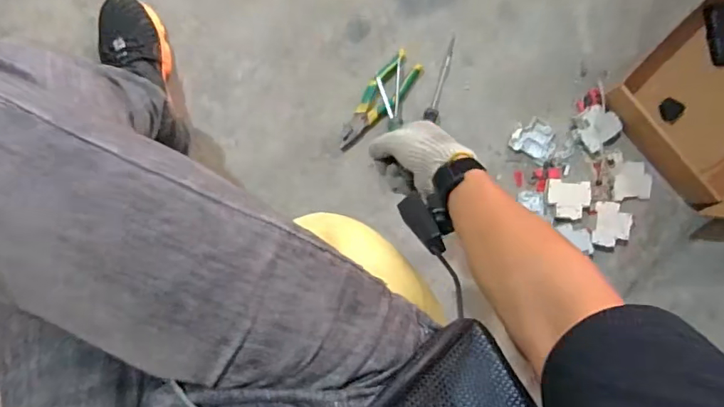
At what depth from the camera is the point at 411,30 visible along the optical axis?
2.963ft

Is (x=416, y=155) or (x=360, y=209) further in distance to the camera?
(x=360, y=209)

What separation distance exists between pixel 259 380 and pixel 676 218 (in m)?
0.86

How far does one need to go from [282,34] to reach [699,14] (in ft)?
2.49

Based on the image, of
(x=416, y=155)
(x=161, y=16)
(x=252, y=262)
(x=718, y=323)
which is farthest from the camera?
(x=161, y=16)

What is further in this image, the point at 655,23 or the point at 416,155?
the point at 655,23

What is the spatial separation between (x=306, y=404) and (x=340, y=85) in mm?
646

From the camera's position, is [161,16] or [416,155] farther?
[161,16]

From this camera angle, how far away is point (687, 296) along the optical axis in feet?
2.57

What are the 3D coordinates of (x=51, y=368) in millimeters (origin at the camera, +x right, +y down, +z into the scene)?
(-211, 113, 348)

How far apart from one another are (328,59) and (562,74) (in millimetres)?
429

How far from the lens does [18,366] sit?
349 millimetres

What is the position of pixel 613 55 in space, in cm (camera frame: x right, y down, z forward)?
(46.0, -26.9, 92.2)

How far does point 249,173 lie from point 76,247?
2.043 feet

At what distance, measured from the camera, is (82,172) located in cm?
27.9

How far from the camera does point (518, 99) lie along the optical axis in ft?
3.04

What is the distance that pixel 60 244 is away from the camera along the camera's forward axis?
0.27m

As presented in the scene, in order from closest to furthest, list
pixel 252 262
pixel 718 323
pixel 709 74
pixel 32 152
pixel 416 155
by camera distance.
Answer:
pixel 32 152
pixel 252 262
pixel 416 155
pixel 718 323
pixel 709 74

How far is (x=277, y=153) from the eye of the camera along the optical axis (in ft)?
2.94

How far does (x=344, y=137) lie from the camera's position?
2.908 feet

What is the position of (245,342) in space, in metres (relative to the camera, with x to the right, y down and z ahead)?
(-0.072, 0.087, 0.316)

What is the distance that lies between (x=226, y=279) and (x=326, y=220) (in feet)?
0.81

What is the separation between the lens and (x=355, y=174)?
2.906ft
